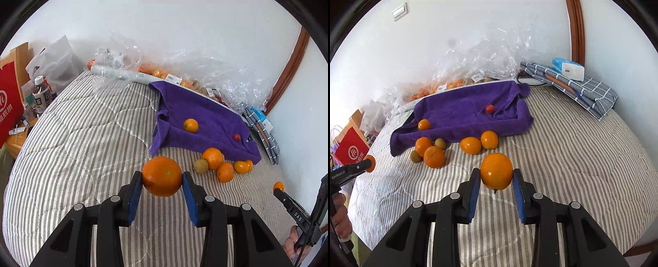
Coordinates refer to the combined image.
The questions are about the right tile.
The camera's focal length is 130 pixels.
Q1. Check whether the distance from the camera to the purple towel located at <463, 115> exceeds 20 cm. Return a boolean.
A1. True

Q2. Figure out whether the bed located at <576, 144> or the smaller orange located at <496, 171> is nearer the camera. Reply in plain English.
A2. Closer: the smaller orange

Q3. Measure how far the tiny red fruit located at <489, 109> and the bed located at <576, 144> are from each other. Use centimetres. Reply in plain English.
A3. The distance is about 20.2 cm.

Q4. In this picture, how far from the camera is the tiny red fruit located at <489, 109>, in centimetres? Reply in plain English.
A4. I'd estimate 28.7 cm.

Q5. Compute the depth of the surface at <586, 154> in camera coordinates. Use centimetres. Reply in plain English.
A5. About 18.4 cm from the camera.

